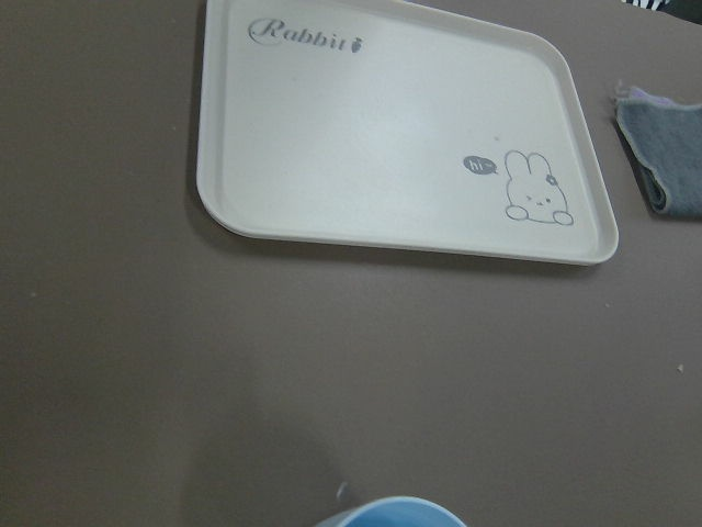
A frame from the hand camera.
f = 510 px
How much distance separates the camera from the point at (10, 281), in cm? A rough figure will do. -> 28cm
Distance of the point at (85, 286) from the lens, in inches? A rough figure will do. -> 11in
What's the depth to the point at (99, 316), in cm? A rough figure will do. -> 28cm
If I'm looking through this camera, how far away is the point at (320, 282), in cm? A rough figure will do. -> 33cm
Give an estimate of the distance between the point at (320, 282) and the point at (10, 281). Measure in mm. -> 174mm
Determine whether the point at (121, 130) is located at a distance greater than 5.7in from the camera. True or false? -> true
